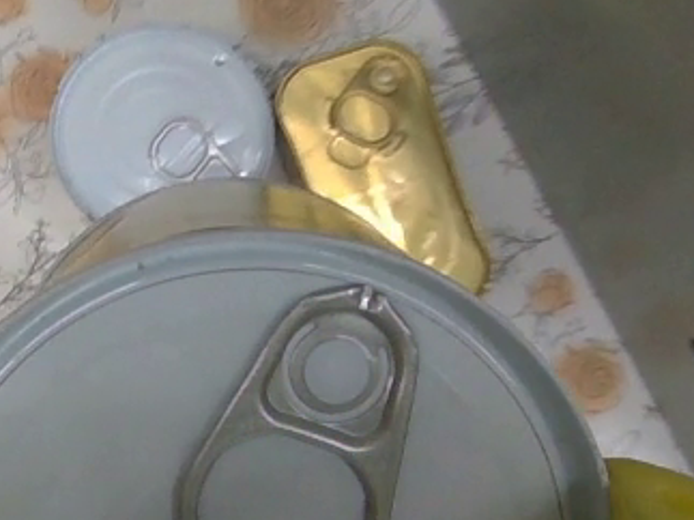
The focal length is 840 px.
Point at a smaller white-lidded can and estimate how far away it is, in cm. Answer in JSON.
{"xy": [162, 108], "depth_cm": 28.2}
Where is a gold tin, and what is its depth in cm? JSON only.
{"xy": [357, 110], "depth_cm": 29.6}
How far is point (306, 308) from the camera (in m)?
0.09
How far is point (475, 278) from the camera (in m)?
0.29
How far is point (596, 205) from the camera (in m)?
0.31
